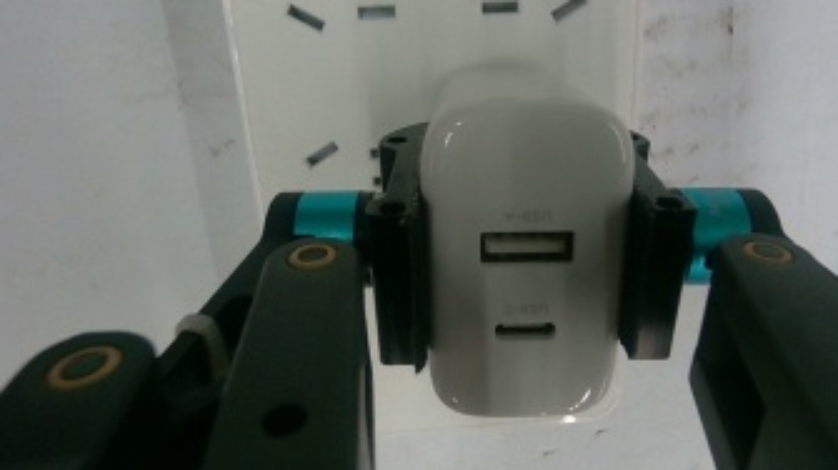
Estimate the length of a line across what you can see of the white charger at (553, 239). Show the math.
Actual size ~ 2.8 cm
Endpoints: (431, 239), (624, 239)
Size in pixels = 624 - 431 = 193 px
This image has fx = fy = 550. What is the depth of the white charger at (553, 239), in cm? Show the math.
Distance = focal length * actual size / size in pixels = 550 * 2.8 / 193 = 8.0 cm
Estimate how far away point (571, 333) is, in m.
0.084
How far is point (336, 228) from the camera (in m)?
0.076
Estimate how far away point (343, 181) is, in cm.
11.9
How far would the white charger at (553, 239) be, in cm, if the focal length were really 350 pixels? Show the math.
Distance = focal length * actual size / size in pixels = 350 * 2.8 / 193 = 5.1 cm
